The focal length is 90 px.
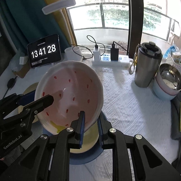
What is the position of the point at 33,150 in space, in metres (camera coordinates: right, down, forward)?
(-0.048, 0.050, 0.046)

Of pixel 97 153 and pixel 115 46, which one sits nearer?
pixel 97 153

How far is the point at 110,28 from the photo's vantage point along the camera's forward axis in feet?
4.773

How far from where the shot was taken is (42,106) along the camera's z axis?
109 millimetres

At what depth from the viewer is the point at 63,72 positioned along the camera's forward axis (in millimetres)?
150

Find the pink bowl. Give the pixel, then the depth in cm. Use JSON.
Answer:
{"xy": [69, 96], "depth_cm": 17.0}

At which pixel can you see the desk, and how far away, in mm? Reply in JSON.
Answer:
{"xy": [121, 100], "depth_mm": 284}

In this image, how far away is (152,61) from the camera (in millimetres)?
189

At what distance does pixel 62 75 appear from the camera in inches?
6.04

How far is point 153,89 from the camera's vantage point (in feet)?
0.918

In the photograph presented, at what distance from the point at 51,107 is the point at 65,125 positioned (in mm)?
44

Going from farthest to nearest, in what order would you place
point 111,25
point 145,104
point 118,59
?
point 111,25, point 118,59, point 145,104

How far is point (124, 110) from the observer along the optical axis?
10.25 inches

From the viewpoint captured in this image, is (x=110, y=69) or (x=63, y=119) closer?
(x=63, y=119)

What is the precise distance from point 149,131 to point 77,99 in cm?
23.9

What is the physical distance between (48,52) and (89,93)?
44.4cm

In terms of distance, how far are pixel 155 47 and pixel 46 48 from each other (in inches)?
21.09

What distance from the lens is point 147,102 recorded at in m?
0.258

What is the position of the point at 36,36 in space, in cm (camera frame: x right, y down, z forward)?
(-35.2, -35.4, 39.0)
